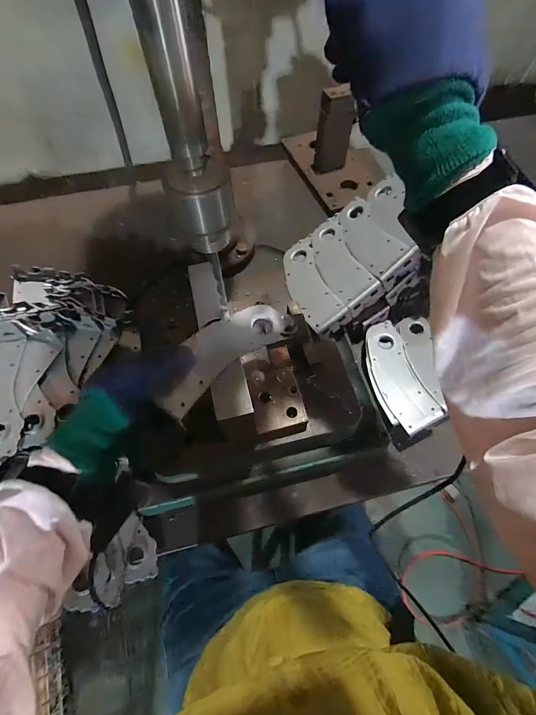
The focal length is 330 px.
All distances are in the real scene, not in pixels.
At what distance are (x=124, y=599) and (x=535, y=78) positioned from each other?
213.3 centimetres

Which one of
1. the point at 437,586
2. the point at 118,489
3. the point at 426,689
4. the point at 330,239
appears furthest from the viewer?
the point at 437,586

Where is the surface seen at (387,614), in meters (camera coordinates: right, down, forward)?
(0.173, 0.370, 0.477)

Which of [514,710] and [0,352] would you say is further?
[0,352]

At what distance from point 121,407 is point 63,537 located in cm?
11.4

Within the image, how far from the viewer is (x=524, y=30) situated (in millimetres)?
973

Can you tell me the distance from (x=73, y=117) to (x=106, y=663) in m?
1.668

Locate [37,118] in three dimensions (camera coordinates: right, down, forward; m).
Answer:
(-0.724, -0.750, 1.041)

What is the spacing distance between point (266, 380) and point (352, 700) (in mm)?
314

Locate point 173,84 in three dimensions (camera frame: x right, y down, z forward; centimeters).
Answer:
(-5.5, -16.0, 19.3)

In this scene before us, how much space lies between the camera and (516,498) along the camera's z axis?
0.219 m

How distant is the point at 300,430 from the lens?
17.86 inches

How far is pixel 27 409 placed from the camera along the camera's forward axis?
1.311ft

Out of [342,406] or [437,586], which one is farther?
[437,586]

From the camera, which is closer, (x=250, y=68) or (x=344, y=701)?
(x=344, y=701)

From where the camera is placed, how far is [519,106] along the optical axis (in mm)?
1187

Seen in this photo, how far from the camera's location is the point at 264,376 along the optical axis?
46.1cm

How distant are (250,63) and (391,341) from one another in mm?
1005

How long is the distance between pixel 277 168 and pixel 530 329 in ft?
2.644

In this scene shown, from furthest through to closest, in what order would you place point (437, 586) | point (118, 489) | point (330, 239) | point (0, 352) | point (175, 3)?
1. point (437, 586)
2. point (330, 239)
3. point (0, 352)
4. point (118, 489)
5. point (175, 3)

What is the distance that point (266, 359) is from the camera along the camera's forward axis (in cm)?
47.4

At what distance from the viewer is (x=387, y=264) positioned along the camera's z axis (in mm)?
499

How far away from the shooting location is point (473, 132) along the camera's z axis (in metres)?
0.202
